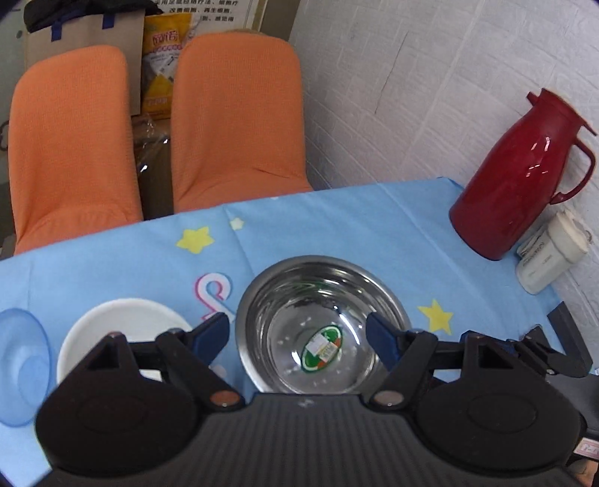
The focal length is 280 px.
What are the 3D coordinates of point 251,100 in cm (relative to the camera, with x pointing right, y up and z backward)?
(-15.0, 38.0, -63.2)

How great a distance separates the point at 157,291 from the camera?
0.735 ft

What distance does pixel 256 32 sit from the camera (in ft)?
2.642

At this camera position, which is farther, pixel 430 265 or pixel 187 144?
pixel 187 144

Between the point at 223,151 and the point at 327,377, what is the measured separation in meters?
0.625

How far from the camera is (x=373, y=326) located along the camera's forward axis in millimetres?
133

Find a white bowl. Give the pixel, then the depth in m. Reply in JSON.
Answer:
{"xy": [124, 321], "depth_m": 0.165}

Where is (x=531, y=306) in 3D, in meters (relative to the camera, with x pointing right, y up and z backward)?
(0.372, -0.096, -0.352)

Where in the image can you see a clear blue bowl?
[20, 359]

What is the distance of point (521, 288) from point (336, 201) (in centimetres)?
35.2

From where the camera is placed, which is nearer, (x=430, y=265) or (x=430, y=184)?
(x=430, y=265)

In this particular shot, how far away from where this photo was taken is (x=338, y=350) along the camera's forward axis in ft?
0.765

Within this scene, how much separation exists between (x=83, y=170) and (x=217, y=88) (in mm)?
374

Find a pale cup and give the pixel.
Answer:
[550, 255]

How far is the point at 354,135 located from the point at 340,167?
121 millimetres

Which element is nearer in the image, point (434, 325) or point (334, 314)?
point (334, 314)

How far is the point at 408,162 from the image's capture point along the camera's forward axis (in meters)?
0.625

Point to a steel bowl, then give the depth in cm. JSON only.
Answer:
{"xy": [318, 321], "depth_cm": 23.3}

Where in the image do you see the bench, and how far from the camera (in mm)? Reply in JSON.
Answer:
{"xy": [337, 224], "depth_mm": 345}

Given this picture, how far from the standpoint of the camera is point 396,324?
0.222 metres

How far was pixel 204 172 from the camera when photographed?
66.6cm

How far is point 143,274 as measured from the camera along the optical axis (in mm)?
229
